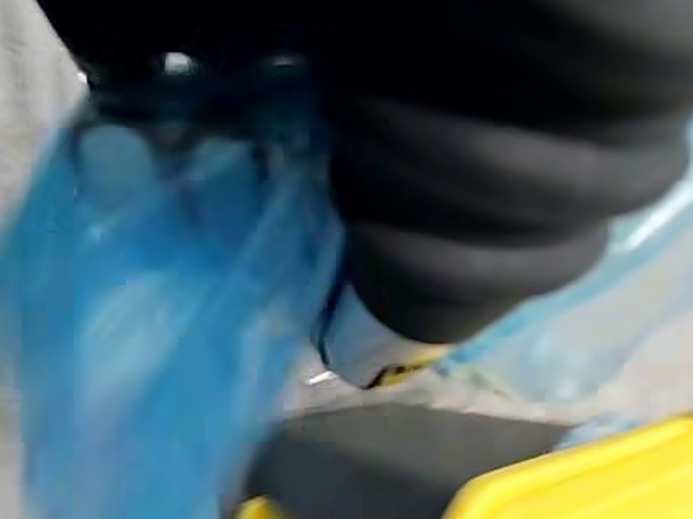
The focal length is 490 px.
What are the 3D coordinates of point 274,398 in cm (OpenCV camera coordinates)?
(-1.7, 3.4, 11.6)

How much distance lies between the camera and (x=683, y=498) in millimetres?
383

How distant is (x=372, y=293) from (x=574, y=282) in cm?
2.8

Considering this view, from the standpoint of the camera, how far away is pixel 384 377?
0.10 metres

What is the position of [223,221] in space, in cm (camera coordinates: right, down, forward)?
(-2.5, -0.8, 10.1)

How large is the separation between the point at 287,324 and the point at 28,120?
59.0 cm

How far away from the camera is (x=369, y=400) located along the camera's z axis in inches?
28.69

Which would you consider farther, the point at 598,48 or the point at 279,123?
the point at 279,123

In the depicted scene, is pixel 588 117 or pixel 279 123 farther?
pixel 279 123

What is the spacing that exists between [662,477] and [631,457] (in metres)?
0.03

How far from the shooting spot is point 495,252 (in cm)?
6.4

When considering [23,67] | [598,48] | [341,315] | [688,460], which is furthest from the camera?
[23,67]

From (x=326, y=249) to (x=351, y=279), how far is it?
1.2 centimetres

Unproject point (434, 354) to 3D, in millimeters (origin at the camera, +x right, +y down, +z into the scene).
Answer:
(16, 17, 89)

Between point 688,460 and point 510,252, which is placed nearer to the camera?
point 510,252

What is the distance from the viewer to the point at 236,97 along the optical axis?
0.10 meters

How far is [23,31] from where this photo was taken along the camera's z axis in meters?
0.56

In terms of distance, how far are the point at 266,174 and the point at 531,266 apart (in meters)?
0.05

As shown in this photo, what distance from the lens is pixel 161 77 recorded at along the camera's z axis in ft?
0.36

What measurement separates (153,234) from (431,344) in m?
0.07

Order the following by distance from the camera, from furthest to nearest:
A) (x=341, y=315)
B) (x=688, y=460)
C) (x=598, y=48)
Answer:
(x=688, y=460) > (x=341, y=315) > (x=598, y=48)

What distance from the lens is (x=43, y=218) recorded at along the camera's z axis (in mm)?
124

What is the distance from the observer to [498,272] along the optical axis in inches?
2.58
